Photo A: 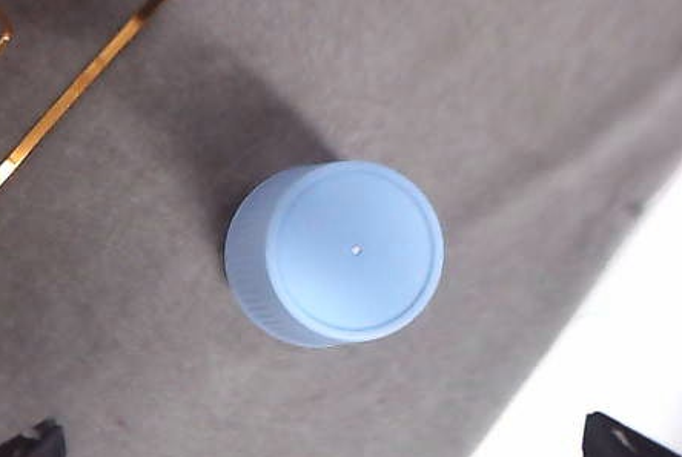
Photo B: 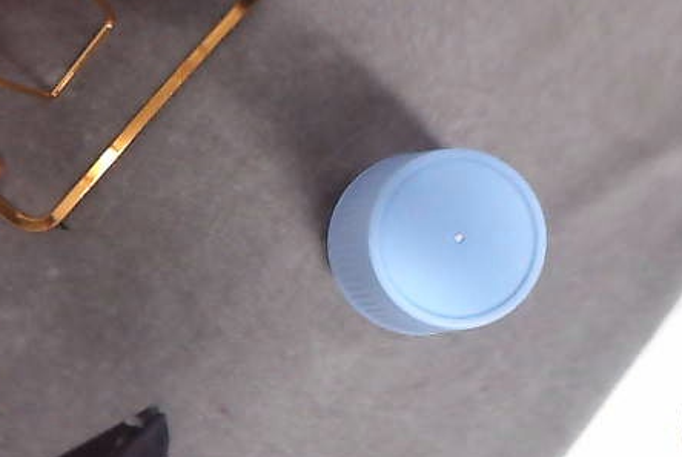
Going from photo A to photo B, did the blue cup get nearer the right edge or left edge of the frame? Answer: right edge
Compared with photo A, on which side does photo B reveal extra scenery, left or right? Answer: left
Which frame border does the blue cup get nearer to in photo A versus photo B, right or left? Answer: left
